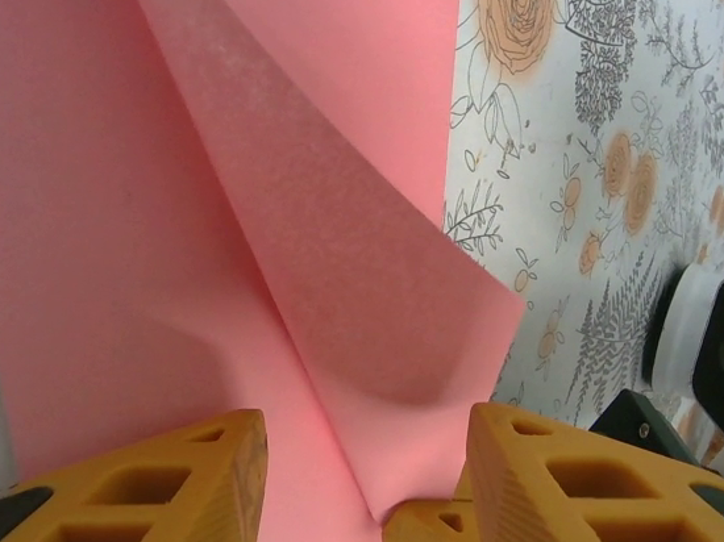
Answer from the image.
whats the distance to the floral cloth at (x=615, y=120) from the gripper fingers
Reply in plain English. roughly 174 millimeters
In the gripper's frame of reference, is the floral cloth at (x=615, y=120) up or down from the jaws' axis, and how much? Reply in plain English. In the gripper's frame, the vertical correction needed to align with the floral cloth at (x=615, y=120) is 26 millimeters up.
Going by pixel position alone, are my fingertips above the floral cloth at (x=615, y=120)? No.
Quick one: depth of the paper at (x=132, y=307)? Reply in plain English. The depth is 83 millimeters.
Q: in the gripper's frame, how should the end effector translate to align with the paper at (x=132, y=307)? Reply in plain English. Slide 38 millimeters to the left and 26 millimeters up.
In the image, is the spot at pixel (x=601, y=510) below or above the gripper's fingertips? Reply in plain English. In the image, the spot at pixel (x=601, y=510) is below the gripper's fingertips.
